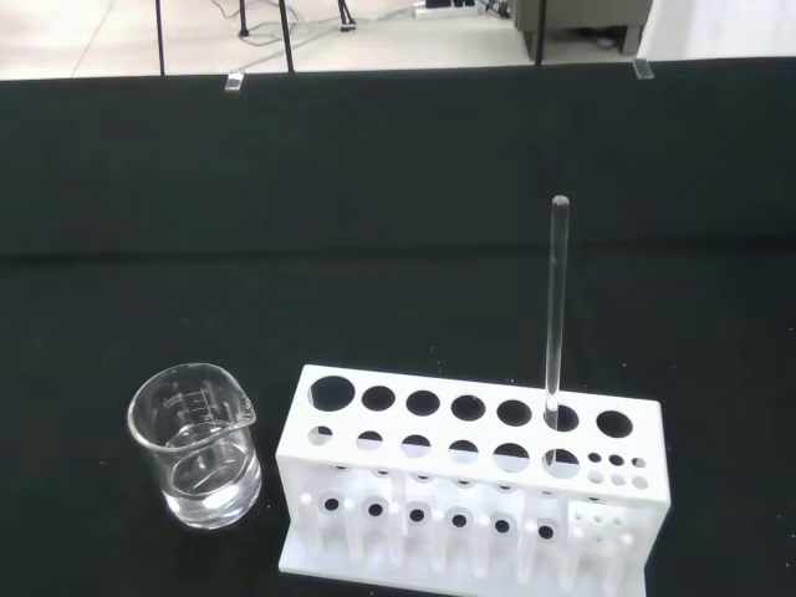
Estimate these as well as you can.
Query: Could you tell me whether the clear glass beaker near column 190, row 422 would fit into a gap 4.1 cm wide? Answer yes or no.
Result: No.
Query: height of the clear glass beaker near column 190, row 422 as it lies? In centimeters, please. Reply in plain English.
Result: In this pose, the height of the clear glass beaker near column 190, row 422 is 10.0 cm.
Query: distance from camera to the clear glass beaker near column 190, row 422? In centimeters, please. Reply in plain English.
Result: Measured from the camera, the clear glass beaker near column 190, row 422 is 52.0 cm away.
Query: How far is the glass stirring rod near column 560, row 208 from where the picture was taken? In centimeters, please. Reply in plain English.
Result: The glass stirring rod near column 560, row 208 appears at a camera distance of 36.1 cm.
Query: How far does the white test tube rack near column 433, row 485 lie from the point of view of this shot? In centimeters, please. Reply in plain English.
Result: Looking through the camera, the white test tube rack near column 433, row 485 is about 51.9 cm away.
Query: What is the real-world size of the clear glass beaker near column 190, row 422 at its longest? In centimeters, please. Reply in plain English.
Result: In the real world, the longest dimension of the clear glass beaker near column 190, row 422 is about 11.4 cm.
